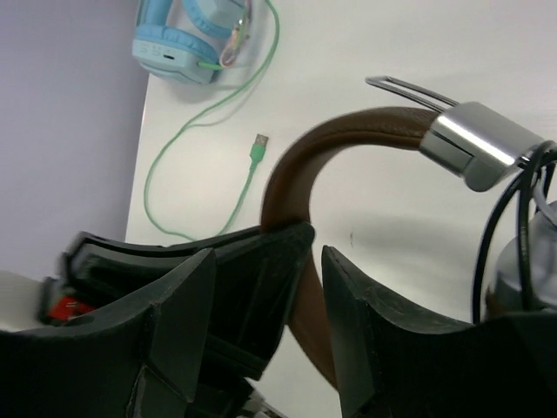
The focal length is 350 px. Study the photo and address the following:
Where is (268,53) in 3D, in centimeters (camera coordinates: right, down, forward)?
(-1.3, -18.1, 39.2)

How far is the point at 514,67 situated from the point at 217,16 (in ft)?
0.967

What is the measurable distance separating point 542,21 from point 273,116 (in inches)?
9.47

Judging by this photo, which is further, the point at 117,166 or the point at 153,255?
the point at 117,166

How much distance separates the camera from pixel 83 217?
597 millimetres

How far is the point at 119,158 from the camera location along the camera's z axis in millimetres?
629

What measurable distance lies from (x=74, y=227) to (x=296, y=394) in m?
0.476

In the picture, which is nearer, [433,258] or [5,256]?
[433,258]

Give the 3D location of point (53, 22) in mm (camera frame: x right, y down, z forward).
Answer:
(-354, -296, 531)

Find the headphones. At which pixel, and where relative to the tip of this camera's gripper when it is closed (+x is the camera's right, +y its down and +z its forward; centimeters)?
(178, 57), offset (-11.1, -19.7, 24.4)

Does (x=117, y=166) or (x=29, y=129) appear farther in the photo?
(x=117, y=166)

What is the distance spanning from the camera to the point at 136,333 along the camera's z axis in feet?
0.217

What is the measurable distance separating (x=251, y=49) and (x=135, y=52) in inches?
5.63

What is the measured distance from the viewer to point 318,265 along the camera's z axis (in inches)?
12.80

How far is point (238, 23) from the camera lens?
0.393 m

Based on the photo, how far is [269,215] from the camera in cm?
18.1

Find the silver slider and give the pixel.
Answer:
[474,144]

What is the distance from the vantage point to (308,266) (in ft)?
0.657

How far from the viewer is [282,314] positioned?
181 millimetres
